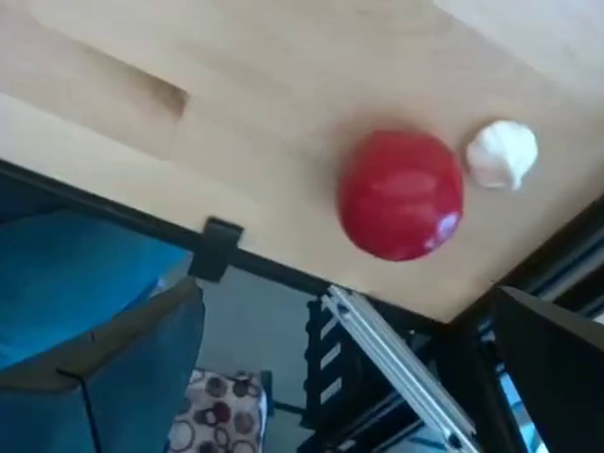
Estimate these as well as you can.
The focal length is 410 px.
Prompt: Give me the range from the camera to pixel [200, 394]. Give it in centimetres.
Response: ~183.5 cm

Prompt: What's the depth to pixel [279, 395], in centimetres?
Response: ~204.4 cm

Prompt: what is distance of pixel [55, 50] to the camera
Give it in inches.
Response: ~8.0 in

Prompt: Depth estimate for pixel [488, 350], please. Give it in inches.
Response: ~12.2 in

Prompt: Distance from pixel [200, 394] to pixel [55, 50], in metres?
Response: ~1.865 m

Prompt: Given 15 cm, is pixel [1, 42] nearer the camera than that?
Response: no

